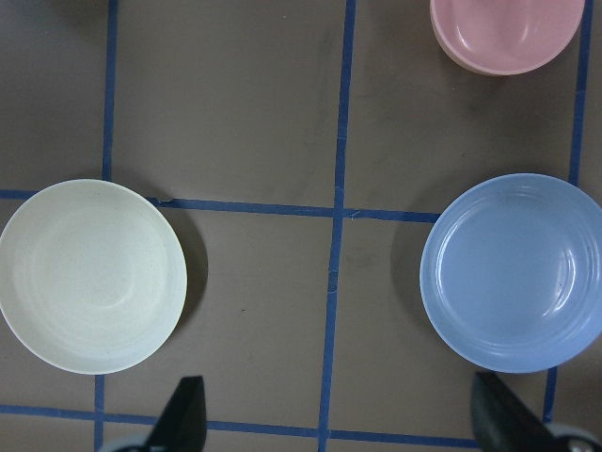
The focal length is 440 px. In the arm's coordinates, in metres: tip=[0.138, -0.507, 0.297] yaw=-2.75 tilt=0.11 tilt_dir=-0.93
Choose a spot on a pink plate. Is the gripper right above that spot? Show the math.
Pink plate: at (492, 37)
Going straight down, the gripper lands at: (323, 279)
Gap right in the image ≈ 0.173 m
Gap up in the image ≈ 0.241 m
Image right, in the arm's axes = (cos(yaw), sin(yaw)) = (cos(-2.75), sin(-2.75)) = (-0.924, -0.382)
Image up, in the arm's axes = (-sin(yaw), cos(yaw)) = (0.382, -0.924)
Move = gap right · image right + gap up · image up = 0.173 · (-0.924, -0.382) + 0.241 · (0.382, -0.924) = (-0.068, -0.289) m
New position = tip + move = (0.138, -0.507) + (-0.068, -0.289) = (0.070, -0.796) m
Length of the move = √((-0.068)² + (-0.289)²) = 0.297 m
Lined up (within 0.02 m)? 0.297 ≥ 0.02, so no
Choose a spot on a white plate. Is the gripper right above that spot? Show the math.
White plate: at (92, 266)
Going straight down, the gripper lands at: (323, 279)
Gap right in the image ≈ -0.245 m
Gap up in the image ≈ 0.020 m
Image right, in the arm's axes = (cos(yaw), sin(yaw)) = (cos(-2.75), sin(-2.75)) = (-0.924, -0.382)
Image up, in the arm's axes = (-sin(yaw), cos(yaw)) = (0.382, -0.924)
Move = gap right · image right + gap up · image up = -0.245 · (-0.924, -0.382) + 0.020 · (0.382, -0.924) = (0.234, 0.075) m
New position = tip + move = (0.138, -0.507) + (0.234, 0.075) = (0.372, -0.432) m
Length of the move = √(0.234² + 0.075²) = 0.246 m
Lined up (within 0.02 m)? 0.246 ≥ 0.02, so no
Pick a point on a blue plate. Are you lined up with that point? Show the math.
Blue plate: at (511, 286)
Going straight down, the gripper lands at: (323, 279)
Gap right in the image ≈ 0.194 m
Gap up in the image ≈ -0.011 m
Image right, in the arm's axes = (cos(yaw), sin(yaw)) = (cos(-2.75), sin(-2.75)) = (-0.924, -0.382)
Image up, in the arm's axes = (-sin(yaw), cos(yaw)) = (0.382, -0.924)
Move = gap right · image right + gap up · image up = 0.194 · (-0.924, -0.382) + (-0.011) · (0.382, -0.924) = (-0.183, -0.064) m
New position = tip + move = (0.138, -0.507) + (-0.183, -0.064) = (-0.045, -0.571) m
Length of the move = √((-0.183)² + (-0.064)²) = 0.194 m
Lined up (within 0.02 m)? 0.194 ≥ 0.02, so no
